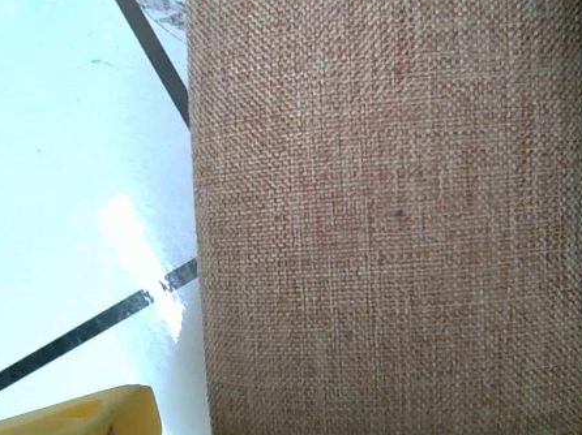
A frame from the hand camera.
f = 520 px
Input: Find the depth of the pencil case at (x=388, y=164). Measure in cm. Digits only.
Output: 7.3
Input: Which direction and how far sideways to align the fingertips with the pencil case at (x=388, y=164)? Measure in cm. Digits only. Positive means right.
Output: 0.4
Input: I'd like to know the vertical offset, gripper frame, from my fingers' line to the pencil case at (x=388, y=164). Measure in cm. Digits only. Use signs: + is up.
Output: 4.7
